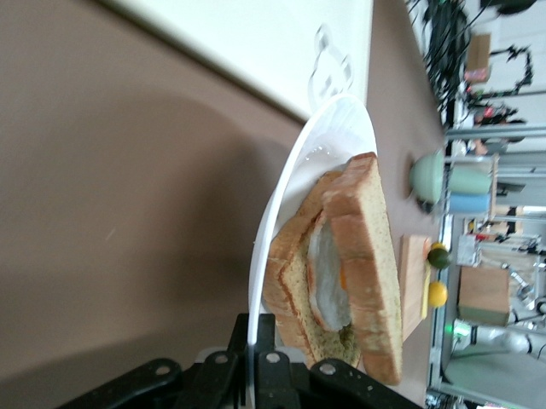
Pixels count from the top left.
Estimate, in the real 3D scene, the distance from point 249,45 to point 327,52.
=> about 5.4 inches
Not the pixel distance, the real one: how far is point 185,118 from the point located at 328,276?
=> about 4.9 inches
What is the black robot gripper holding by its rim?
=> Plate
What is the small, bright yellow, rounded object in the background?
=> A lemon
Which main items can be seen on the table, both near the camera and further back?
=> Sandwich, plate, cutting board, lemon, avocado, bowl
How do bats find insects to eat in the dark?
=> Many bats make high-pitched sounds and listen for the echoes.
